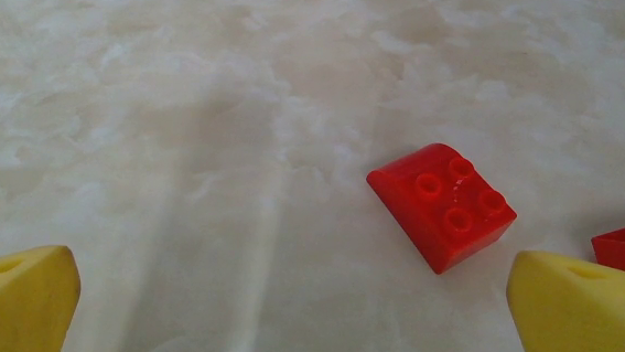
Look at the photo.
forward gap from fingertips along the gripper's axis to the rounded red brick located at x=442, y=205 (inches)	2
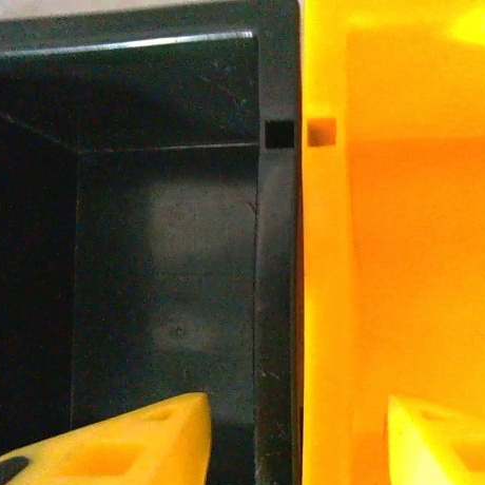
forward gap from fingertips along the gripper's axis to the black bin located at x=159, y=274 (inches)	3
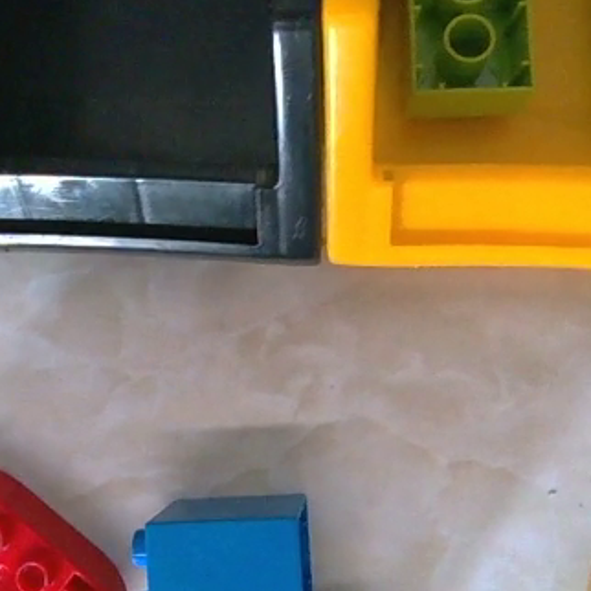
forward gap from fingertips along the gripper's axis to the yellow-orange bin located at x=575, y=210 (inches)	4
